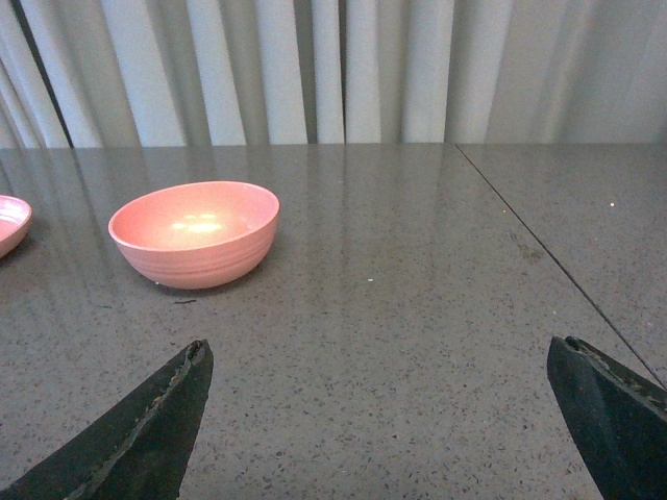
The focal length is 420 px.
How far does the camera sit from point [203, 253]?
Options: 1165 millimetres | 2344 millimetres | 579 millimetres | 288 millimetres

288 millimetres

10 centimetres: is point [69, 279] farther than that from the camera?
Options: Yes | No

Yes

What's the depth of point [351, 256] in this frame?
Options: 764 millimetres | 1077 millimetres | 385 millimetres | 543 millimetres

385 millimetres

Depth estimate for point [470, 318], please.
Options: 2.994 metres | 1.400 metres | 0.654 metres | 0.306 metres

0.306 metres

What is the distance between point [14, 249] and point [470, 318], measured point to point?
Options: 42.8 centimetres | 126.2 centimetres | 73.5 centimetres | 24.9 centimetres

42.8 centimetres

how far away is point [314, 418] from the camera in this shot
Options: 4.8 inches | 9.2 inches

9.2 inches

